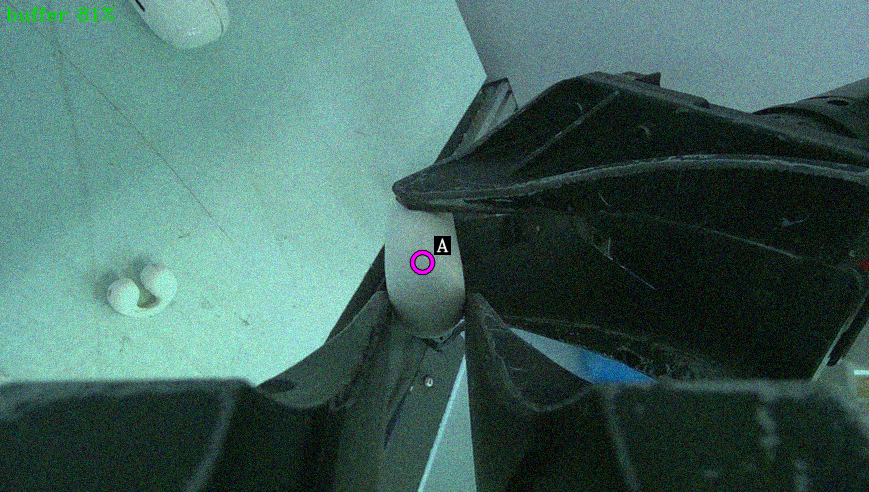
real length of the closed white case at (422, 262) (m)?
0.039 m
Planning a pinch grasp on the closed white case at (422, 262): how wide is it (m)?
0.023 m
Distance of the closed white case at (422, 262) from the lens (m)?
0.129 m
